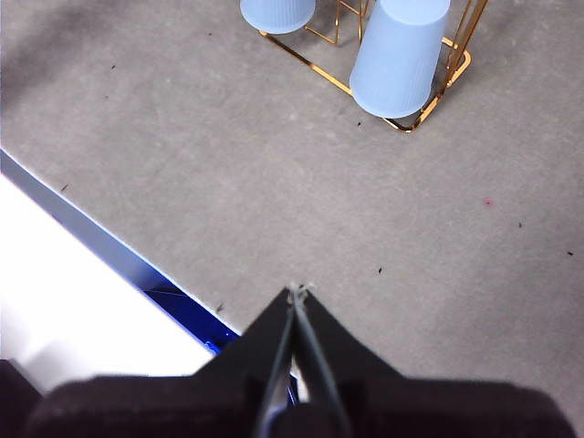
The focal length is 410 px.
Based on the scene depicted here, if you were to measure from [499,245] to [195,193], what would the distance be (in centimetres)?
31.6

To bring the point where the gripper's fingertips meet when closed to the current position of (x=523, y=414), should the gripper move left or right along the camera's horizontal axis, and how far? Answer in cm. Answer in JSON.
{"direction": "right", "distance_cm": 2.9}

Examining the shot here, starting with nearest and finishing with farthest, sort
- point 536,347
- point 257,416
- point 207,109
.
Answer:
point 257,416 → point 536,347 → point 207,109

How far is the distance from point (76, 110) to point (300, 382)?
47.5cm

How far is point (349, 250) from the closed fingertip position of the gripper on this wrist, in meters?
0.29

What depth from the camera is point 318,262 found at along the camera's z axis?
0.41 metres

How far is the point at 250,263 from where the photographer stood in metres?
0.42

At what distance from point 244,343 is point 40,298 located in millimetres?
408

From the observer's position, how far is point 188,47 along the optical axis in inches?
19.54

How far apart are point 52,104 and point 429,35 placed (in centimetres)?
41.7

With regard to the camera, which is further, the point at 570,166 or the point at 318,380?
the point at 570,166

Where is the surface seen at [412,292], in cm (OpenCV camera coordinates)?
(11.1, 7.3, 40.1)

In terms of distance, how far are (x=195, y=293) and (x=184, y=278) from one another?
19 mm

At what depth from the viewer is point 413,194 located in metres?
0.43

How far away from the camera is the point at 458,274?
1.327ft

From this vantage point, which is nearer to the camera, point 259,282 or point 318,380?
point 318,380

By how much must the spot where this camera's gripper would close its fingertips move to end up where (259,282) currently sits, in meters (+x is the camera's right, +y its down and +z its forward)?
(-0.040, 0.039, 0.276)

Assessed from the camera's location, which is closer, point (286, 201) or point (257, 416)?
point (257, 416)

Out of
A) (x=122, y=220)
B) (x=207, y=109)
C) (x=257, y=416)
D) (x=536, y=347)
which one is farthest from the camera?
(x=207, y=109)

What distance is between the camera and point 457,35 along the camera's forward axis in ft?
1.59

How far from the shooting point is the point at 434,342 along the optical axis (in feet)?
1.27

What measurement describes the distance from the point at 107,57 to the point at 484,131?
0.44 metres

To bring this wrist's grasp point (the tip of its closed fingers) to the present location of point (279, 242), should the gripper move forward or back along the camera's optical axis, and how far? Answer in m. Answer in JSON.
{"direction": "forward", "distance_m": 0.288}

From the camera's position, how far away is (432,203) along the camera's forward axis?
1.400ft

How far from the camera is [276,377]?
90mm

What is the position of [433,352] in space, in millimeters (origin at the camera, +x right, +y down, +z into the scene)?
(125, 126, 384)

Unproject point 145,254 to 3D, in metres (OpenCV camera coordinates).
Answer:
(-0.157, 0.037, 0.420)
